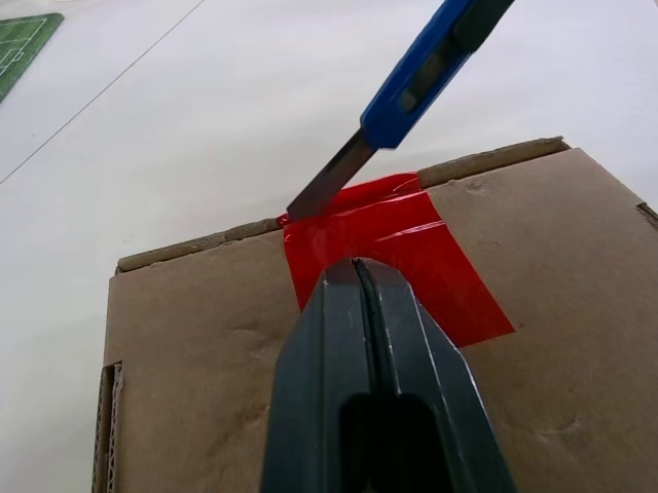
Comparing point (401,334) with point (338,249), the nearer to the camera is point (401,334).
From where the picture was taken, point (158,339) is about 99 millimeters away.
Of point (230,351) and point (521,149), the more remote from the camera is point (521,149).
